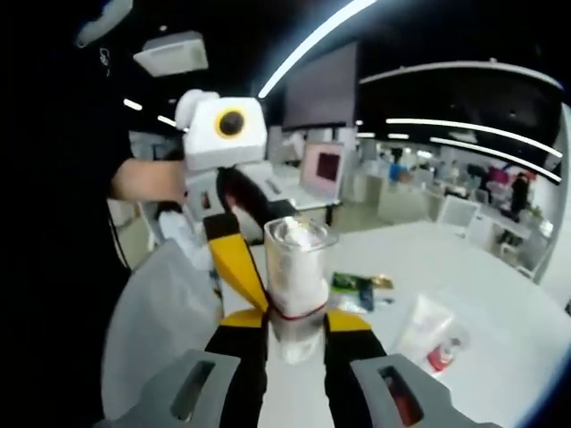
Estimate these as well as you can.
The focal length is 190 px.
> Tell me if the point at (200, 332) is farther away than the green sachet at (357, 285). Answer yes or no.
No
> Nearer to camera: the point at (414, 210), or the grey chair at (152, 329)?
The grey chair at (152, 329)
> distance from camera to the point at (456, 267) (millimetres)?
525 millimetres
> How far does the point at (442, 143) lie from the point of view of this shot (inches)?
120.5 inches
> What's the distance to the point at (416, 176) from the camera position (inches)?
107.7 inches
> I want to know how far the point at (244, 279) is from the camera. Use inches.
3.8 inches
